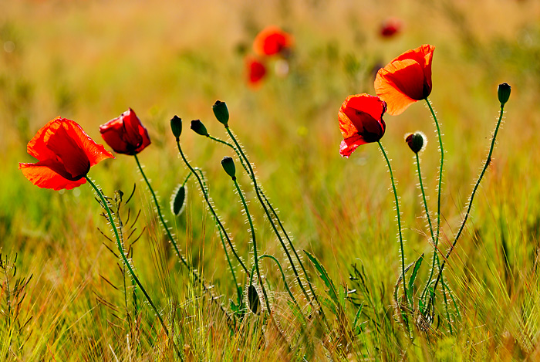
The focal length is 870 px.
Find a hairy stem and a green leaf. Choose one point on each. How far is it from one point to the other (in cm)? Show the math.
Hairy stem: pixel (471, 198), depth ≈ 66.4 cm
Green leaf: pixel (413, 277), depth ≈ 67.5 cm
Difference in the image plane ≈ 7.5 cm
Depth difference = 67.5 − 66.4 = 1.1 cm
Total distance = √(difference in the image plane² + depth difference²) = √(7.5² + 1.1²) = 7.6 cm
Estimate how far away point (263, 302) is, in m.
0.689
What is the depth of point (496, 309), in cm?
65.1
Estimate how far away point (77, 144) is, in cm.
68.2
